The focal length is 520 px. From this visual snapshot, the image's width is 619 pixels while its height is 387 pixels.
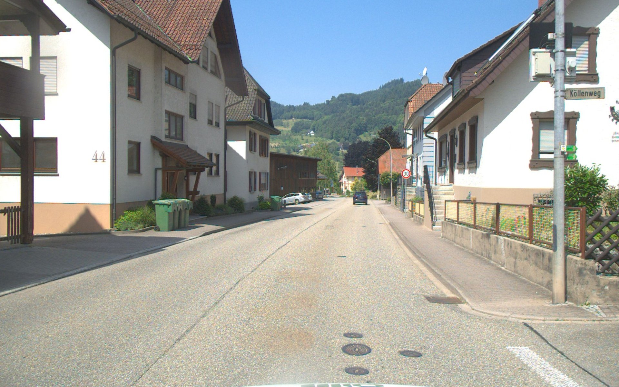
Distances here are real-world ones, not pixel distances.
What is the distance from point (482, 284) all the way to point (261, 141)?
124 feet

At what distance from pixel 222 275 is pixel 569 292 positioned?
5767 millimetres

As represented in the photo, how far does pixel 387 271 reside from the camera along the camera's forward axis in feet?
34.6

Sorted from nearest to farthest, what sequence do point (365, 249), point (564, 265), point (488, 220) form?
point (564, 265)
point (488, 220)
point (365, 249)

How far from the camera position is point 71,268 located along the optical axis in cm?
1035

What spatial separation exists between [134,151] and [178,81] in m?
4.90

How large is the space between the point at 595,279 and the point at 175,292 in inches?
235

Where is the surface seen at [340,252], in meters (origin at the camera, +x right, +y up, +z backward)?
(0.69, -1.56, -13.87)

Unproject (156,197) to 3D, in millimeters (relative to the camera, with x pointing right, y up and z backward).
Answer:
(-6867, -280, -22659)

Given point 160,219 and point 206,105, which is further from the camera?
point 206,105

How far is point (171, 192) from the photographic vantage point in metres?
22.7

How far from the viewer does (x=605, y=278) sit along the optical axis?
6.90 m

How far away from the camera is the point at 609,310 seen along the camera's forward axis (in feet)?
21.7

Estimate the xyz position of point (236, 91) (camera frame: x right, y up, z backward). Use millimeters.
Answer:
(-5088, 6129, -33802)

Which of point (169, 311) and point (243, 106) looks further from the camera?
point (243, 106)

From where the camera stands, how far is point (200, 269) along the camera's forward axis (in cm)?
1035

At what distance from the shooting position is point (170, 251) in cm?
1379

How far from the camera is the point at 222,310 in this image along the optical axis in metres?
6.77

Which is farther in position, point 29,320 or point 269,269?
point 269,269

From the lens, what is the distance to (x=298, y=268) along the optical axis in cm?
1052

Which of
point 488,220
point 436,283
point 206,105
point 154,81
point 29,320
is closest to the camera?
point 29,320

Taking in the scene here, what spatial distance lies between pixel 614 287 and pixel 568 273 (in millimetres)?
568

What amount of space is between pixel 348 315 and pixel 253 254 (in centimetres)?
640
